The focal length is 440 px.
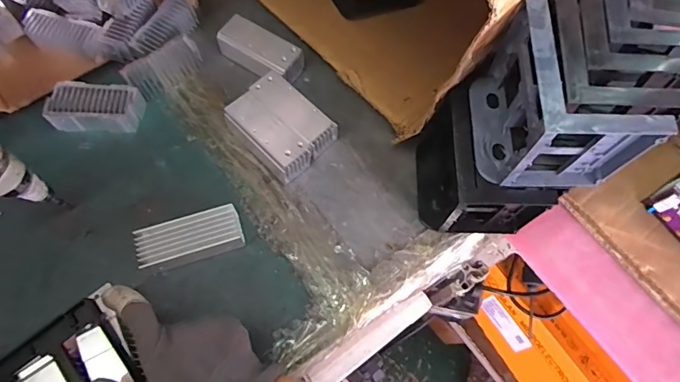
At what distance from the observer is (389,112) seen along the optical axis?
1.694ft

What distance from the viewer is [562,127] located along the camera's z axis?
0.977ft

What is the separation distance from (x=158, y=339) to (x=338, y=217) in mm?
231

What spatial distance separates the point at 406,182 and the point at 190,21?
341mm

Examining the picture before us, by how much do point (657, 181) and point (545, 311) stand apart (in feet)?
0.923

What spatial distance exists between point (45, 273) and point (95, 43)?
0.268 meters

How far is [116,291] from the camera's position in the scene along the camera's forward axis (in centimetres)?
32.9

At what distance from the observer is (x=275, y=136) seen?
47.6cm

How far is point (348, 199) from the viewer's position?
1.618ft

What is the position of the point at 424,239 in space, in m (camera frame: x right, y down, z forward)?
(0.091, 0.052, 0.476)

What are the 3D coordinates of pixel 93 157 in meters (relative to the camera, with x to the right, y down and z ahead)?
(-0.286, -0.039, 0.510)

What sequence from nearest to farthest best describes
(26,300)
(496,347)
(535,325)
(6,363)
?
(6,363) < (26,300) < (535,325) < (496,347)

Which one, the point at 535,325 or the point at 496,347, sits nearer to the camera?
the point at 535,325

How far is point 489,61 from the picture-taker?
16.53 inches

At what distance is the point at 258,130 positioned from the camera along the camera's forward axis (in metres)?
0.481

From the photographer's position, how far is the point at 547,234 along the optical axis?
0.477 metres

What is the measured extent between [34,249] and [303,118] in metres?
0.312

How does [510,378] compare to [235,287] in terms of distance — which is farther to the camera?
[510,378]

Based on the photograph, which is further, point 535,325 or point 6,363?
point 535,325

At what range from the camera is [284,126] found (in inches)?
18.97

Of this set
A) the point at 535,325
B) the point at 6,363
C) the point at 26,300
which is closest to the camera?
the point at 6,363

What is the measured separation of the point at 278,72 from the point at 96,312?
30.4 centimetres

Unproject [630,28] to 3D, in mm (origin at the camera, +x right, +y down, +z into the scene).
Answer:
(219, -123, 330)
